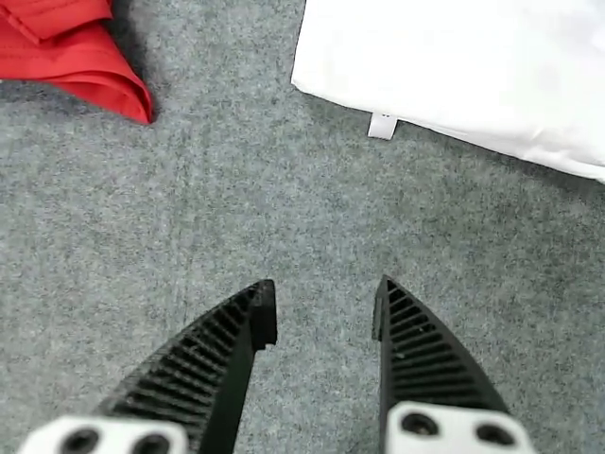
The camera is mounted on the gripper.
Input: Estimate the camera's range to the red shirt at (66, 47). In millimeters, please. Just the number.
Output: 230
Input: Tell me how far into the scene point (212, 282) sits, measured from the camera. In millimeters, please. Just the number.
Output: 255
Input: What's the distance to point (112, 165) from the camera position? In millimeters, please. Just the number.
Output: 262
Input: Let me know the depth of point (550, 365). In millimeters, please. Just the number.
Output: 244
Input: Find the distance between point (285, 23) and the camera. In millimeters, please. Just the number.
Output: 263
